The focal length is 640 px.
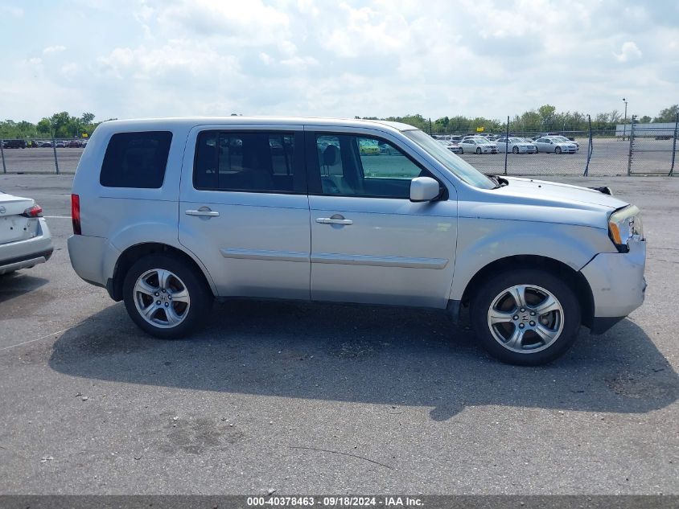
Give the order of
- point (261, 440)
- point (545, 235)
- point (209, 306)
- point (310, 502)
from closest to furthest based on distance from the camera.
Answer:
point (310, 502) → point (261, 440) → point (545, 235) → point (209, 306)

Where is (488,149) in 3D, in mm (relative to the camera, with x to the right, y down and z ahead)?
(9577, -6764, 41319)

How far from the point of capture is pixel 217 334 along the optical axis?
5.85m

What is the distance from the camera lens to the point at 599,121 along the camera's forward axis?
71.5m

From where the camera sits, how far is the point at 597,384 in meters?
4.64

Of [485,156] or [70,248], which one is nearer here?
[70,248]

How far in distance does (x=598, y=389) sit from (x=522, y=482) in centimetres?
145

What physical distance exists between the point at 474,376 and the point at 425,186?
4.82 feet

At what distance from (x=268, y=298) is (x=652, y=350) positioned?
3.21m

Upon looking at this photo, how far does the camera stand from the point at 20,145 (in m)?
46.6

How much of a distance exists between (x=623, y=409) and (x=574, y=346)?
1.22 meters

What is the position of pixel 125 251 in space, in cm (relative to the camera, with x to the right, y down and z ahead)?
(-187, -3, 561)

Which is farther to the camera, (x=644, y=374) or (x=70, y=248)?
(x=70, y=248)

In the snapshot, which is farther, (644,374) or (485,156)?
(485,156)

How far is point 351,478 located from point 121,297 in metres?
3.20

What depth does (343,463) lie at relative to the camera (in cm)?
364

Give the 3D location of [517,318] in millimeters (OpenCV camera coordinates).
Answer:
(1376, 497, 4974)

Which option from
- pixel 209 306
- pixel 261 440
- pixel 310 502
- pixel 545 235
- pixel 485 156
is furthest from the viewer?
pixel 485 156

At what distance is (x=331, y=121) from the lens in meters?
5.39

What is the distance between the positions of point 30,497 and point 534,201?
3866 mm

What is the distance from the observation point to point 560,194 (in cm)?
526

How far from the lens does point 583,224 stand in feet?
15.6

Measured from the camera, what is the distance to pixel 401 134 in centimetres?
522
